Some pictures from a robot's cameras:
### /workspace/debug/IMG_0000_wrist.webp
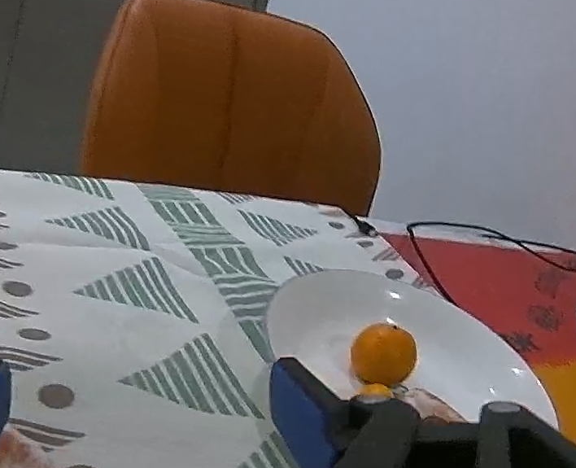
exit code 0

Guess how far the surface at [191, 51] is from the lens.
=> 77.1 centimeters
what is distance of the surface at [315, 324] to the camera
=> 39.9 centimeters
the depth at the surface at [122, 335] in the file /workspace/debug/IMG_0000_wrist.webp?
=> 33.8 centimeters
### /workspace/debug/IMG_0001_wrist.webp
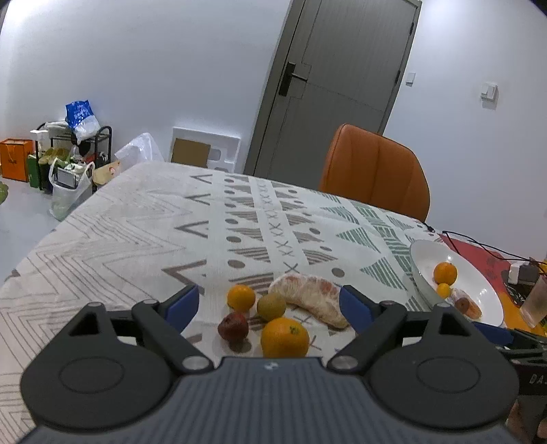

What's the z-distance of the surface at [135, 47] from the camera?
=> 117.2 centimeters
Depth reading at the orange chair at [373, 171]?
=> 81.2 centimeters
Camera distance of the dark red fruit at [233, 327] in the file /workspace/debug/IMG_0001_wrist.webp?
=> 18.7 centimeters
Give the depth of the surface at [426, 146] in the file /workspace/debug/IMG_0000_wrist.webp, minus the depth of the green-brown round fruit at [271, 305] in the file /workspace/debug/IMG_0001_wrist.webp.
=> 103.8 centimeters
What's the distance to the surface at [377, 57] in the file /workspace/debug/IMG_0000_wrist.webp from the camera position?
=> 138.7 centimeters
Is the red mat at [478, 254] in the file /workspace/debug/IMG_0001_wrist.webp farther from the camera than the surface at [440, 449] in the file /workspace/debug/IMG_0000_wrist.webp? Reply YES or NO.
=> YES
